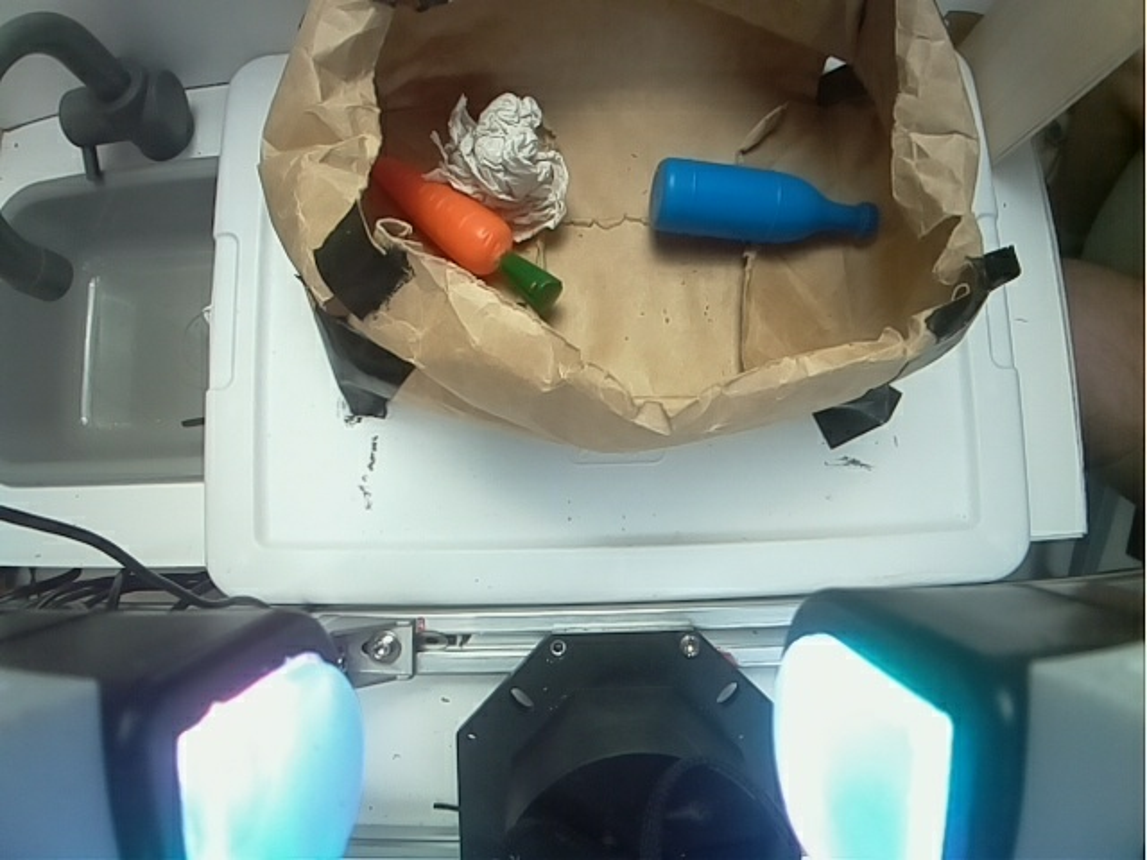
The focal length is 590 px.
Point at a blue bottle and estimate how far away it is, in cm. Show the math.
Position in the image: (753, 201)
Edges: (760, 244), (769, 171)
Apparent size = √((769 − 760)² + (244 − 171)²) = 74 px
Actual size ≈ 3.3 cm
Depth = focal length × actual size ÷ apparent size = 590 × 3.3 ÷ 74 = 26.3 cm
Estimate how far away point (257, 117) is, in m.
0.32
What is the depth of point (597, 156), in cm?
30.5
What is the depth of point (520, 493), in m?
0.29
